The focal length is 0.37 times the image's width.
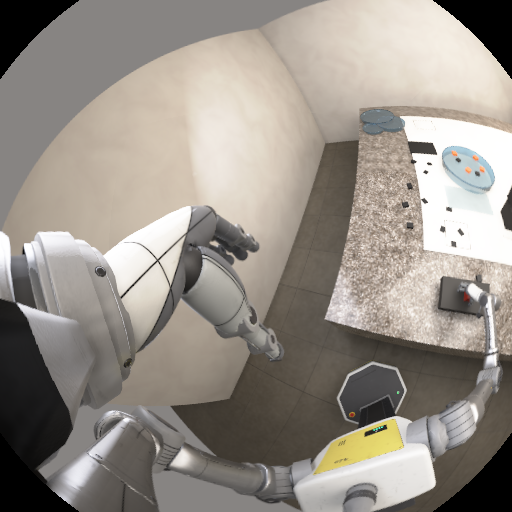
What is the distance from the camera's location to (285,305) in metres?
2.003

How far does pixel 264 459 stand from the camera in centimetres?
115.8

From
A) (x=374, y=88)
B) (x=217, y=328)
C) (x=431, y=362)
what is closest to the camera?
(x=217, y=328)

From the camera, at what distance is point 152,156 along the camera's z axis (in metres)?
0.920

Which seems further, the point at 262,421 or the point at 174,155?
the point at 262,421

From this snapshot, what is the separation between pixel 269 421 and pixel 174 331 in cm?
140.2

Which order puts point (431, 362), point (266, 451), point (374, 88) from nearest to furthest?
point (431, 362) → point (266, 451) → point (374, 88)

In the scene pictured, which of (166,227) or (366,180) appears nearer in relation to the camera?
(166,227)

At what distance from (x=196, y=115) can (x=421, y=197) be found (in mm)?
1758

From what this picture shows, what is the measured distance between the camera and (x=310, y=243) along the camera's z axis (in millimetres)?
2188

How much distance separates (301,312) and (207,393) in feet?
4.294

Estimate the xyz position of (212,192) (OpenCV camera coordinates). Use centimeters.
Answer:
(-32.5, -47.4, 132.0)

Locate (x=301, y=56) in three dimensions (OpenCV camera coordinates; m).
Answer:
(0.643, -2.819, 1.500)

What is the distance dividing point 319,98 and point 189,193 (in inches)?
105.72

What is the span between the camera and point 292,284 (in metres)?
2.076

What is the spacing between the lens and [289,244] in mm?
2256

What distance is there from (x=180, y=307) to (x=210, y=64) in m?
2.068

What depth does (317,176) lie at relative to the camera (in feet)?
8.641

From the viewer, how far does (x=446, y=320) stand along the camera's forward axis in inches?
23.46

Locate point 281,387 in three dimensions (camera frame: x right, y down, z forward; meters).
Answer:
(0.259, 1.336, 1.567)

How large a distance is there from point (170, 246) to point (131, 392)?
5.214 ft

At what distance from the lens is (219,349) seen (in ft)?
5.162

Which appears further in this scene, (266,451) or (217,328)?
(266,451)
